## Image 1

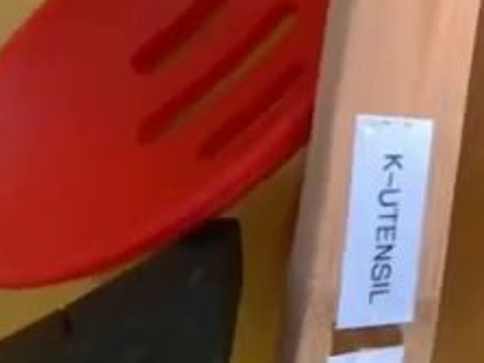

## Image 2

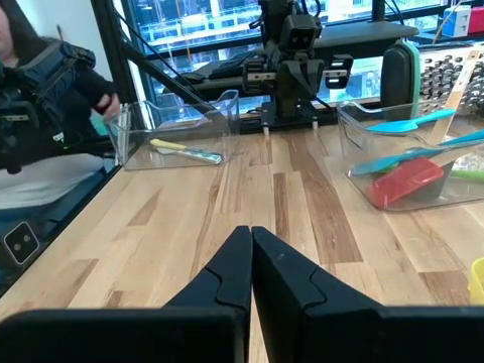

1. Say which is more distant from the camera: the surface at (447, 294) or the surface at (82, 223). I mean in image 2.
The surface at (82, 223) is the more distant one.
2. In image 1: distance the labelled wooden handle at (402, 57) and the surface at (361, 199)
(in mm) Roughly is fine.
approx 20 millimeters
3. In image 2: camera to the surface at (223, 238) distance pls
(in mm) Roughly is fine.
Looks like 411 millimeters.
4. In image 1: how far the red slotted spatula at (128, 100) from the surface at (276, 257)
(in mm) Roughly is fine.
Somewhere around 44 millimeters.
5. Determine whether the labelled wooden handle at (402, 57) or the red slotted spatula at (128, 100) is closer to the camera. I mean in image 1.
the labelled wooden handle
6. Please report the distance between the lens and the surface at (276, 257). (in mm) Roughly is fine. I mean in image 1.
Approximately 145 millimeters.
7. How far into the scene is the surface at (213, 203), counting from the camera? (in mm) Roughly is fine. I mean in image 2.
About 492 millimeters.
